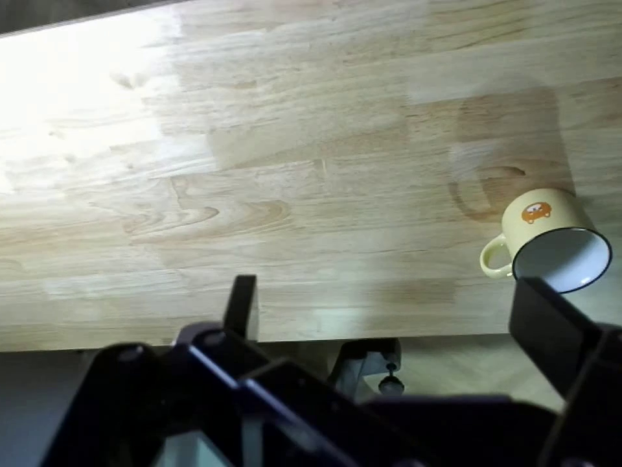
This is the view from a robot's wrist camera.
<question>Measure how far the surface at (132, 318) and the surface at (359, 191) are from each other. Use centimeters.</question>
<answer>44.5 cm.</answer>
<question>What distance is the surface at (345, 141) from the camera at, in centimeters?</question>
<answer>54.1 cm.</answer>
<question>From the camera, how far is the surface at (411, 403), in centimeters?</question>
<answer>9.6 cm.</answer>
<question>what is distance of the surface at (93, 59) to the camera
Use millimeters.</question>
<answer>507 mm.</answer>
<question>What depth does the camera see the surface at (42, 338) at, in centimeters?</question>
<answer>83.6 cm.</answer>
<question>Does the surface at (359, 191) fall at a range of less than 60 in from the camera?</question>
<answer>Yes.</answer>
